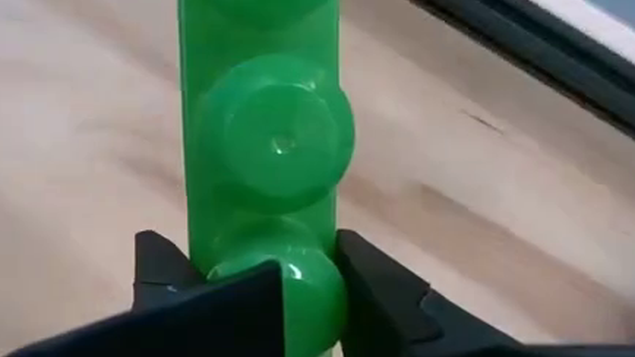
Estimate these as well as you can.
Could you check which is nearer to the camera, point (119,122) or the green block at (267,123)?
the green block at (267,123)

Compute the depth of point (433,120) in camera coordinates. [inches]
approximately 8.5 inches

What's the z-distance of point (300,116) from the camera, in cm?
approximately 8.2 centimeters

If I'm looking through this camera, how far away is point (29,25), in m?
approximately 0.215 meters

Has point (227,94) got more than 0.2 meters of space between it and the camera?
no

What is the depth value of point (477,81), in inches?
approximately 8.6 inches

